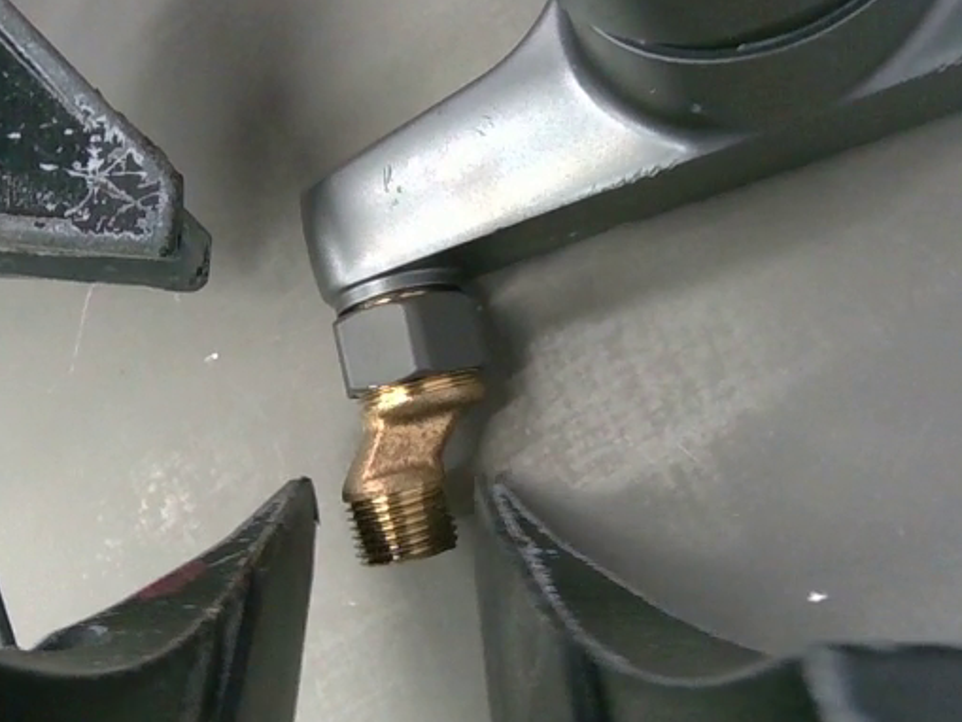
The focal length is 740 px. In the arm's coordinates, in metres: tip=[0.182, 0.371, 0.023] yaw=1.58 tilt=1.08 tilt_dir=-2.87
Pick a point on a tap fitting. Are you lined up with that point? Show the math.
Tap fitting: at (566, 150)
Spot straight below the gripper: (395, 499)
Error right in the image ~ 0.042 m
Error up in the image ~ 0.055 m
Image right, in the arm's axes = (cos(yaw), sin(yaw)) = (cos(1.58), sin(1.58)) = (-0.009, 1.000)
Image up, in the arm's axes = (-sin(yaw), cos(yaw)) = (-1.000, -0.009)
Move = error right * image right + error up * image up = 0.042 * (-0.009, 1.000) + 0.055 * (-1.000, -0.009) = (-0.055, 0.042) m
Target = tip + move = (0.182, 0.371) + (-0.055, 0.042) = (0.127, 0.413) m
Distance to move = sqrt((-0.055)**2 + 0.042**2) = 0.069 m
Lined up (within 0.02 m)? 0.069 >= 0.02, so no
